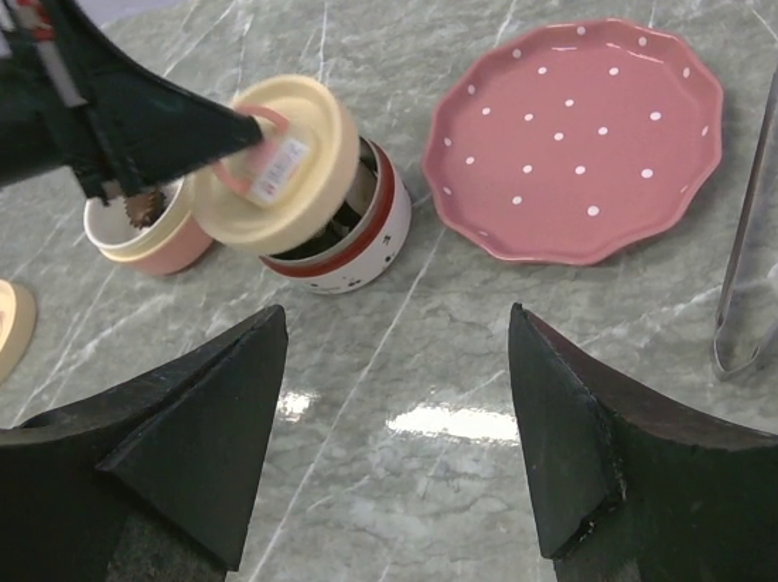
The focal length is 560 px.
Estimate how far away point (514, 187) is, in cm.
38.2
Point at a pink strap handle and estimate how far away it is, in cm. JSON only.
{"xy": [256, 156], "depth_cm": 33.2}
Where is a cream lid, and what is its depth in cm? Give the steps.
Position in the image: (307, 173)
Edges: (231, 245), (325, 87)
Size in the image = sqrt((325 - 231)^2 + (245 - 87)^2) = 184 px
Real size: about 11.0 cm
Distance = focal length * real size / size in the image = 560 * 11.0 / 184 = 33.5 cm
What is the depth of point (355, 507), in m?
0.337
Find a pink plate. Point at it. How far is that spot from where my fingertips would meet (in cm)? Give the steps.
Where the fingertips would meet: pixel (393, 320), depth: about 14.9 cm
Pink plate: pixel (575, 144), depth: about 37.7 cm
Ahead = object depth - fingertip depth = 37.7 - 14.9 = 22.8 cm
Right of the fingertips: about 11.5 cm
Down from the fingertips: about -9.1 cm
Distance = sqrt(ahead^2 + right^2 + down^2) = sqrt(22.8^2 + 11.5^2 + (-9.1)^2) = 27.1 cm
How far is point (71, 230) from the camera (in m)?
0.567
